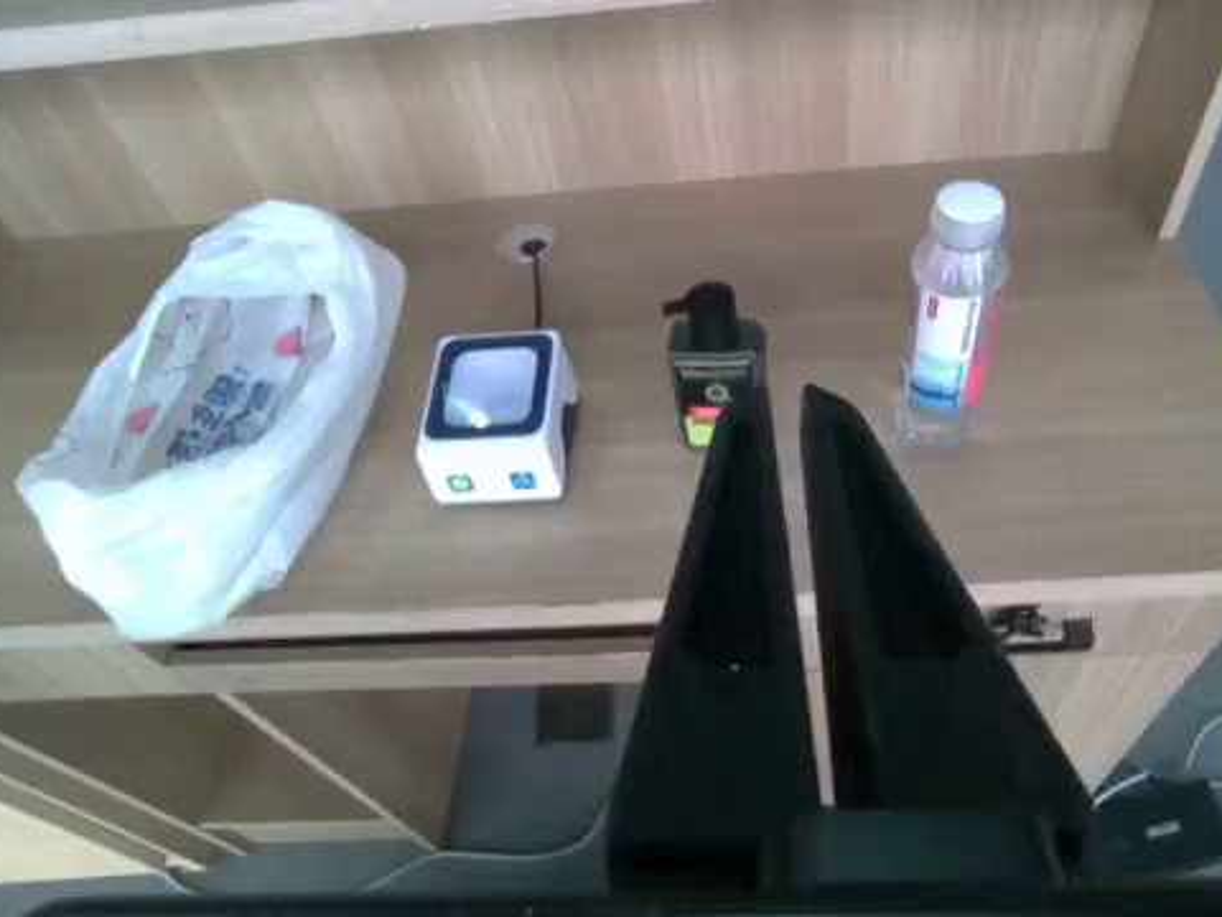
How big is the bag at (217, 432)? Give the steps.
Actual span ≈ 32.6 cm
Opposite edges: (97, 599), (360, 236)
Apparent span = √((360 - 97)² + (599 - 236)²) = 448 px
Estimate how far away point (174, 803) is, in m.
1.023
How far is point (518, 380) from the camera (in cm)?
58.8
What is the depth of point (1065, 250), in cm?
73.4
